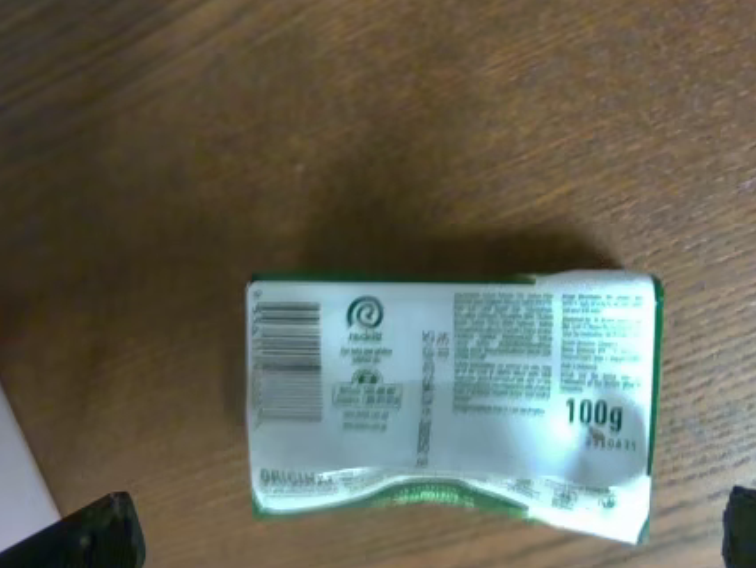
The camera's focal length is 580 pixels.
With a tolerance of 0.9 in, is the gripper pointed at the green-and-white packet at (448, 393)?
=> Yes
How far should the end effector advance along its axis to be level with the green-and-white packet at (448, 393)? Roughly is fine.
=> About 3 cm.
